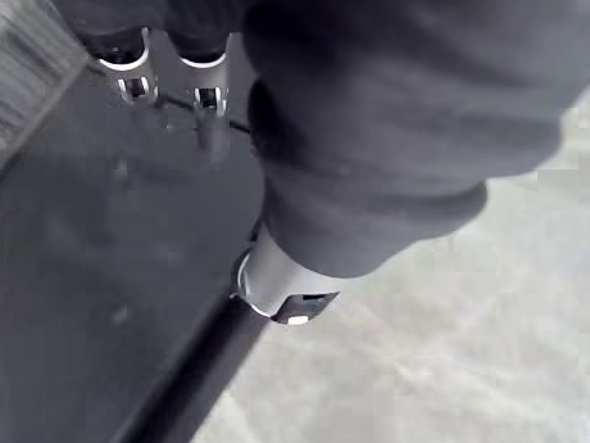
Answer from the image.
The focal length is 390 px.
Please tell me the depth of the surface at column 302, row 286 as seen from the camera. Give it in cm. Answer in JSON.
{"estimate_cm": 10.5}
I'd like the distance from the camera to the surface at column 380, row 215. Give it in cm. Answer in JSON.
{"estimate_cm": 7.2}
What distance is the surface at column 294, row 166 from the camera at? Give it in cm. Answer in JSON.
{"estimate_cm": 7.1}
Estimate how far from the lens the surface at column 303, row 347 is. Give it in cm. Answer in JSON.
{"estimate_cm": 21.0}
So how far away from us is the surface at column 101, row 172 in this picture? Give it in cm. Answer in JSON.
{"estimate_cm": 31.8}
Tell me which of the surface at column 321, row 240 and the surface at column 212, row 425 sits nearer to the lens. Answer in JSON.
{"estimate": "surface at column 321, row 240"}
